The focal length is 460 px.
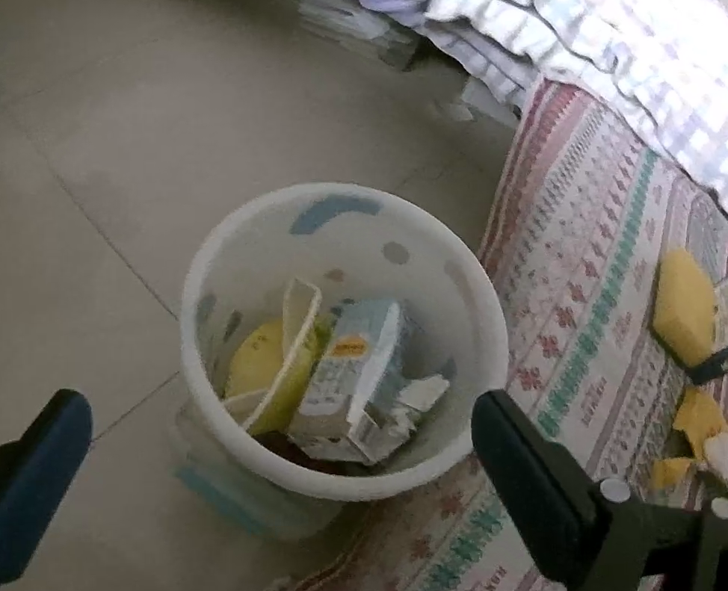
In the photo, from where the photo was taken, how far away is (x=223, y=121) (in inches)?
27.08

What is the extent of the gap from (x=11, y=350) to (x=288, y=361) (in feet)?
1.28

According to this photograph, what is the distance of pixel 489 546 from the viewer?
20.1cm

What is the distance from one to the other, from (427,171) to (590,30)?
407 mm

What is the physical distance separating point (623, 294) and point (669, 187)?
220 millimetres

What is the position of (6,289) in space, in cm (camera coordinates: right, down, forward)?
(-44.7, -0.1, 45.4)

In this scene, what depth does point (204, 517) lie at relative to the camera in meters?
0.43

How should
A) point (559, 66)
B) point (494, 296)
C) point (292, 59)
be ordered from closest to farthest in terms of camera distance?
point (494, 296), point (559, 66), point (292, 59)

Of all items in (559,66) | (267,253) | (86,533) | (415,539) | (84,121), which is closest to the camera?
(415,539)

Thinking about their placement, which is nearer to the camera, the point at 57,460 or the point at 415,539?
the point at 57,460

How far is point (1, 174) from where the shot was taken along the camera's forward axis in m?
0.52

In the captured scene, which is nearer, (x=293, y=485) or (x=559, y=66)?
(x=293, y=485)

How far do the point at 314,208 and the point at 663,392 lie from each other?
0.29 meters

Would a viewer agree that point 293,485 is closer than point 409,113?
Yes

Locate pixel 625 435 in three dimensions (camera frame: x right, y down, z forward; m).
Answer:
(0.176, 0.092, 0.259)

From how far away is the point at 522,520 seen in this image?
8.3 centimetres

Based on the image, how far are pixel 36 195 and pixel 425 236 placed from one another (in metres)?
0.56

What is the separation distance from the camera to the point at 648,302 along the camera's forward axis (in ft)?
1.06

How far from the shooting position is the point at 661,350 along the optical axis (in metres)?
0.31

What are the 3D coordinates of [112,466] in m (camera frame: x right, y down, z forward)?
(-0.263, 0.192, 0.420)

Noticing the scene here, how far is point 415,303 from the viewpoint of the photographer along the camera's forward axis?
336mm

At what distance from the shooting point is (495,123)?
918mm

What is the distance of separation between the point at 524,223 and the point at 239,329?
0.24 meters
